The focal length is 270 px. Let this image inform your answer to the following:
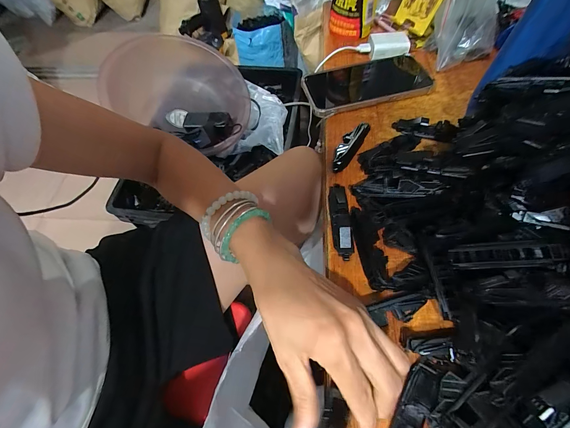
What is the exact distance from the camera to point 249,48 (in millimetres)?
868

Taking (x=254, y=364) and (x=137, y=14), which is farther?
(x=137, y=14)

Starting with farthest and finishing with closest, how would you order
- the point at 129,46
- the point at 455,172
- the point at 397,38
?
the point at 129,46 > the point at 397,38 > the point at 455,172

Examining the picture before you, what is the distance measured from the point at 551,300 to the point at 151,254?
382 mm

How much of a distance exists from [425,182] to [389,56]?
0.752ft

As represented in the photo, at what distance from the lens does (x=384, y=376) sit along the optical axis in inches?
6.67

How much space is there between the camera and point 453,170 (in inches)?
10.51

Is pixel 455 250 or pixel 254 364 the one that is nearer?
pixel 455 250

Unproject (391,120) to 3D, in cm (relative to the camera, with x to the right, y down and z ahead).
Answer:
(13.8, -12.1, 35.5)

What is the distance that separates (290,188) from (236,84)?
0.629m

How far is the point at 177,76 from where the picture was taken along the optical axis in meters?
0.854

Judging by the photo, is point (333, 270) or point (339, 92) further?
point (339, 92)

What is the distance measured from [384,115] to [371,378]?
0.308 m

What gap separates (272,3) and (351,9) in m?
0.571

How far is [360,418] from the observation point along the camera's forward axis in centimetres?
17.0

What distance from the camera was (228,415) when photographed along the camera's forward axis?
32.8 centimetres

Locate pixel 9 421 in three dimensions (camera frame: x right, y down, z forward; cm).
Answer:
(-16.7, 12.6, 16.5)

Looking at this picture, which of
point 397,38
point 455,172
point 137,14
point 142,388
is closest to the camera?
point 455,172

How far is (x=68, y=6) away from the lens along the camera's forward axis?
1691mm

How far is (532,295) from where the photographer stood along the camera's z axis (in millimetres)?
186

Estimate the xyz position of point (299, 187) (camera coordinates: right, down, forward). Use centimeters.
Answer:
(1.8, -3.3, 34.0)

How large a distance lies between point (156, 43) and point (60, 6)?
153.5 centimetres

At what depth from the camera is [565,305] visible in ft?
0.600
